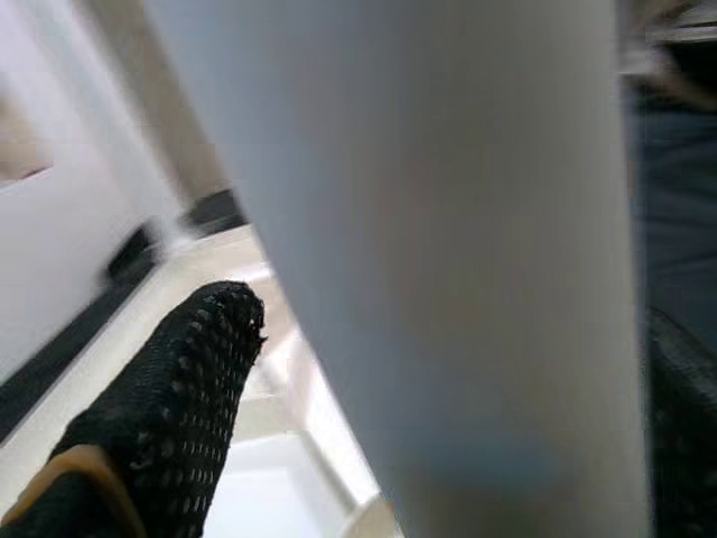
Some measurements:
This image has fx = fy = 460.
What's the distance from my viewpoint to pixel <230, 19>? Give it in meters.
0.049 m
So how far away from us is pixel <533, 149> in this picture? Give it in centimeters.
4.8 cm
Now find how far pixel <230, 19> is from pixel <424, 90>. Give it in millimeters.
23 mm
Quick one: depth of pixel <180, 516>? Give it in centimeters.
6.2 cm
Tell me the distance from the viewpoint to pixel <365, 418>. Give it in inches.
2.5 in
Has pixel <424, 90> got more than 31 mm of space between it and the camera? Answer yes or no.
Yes
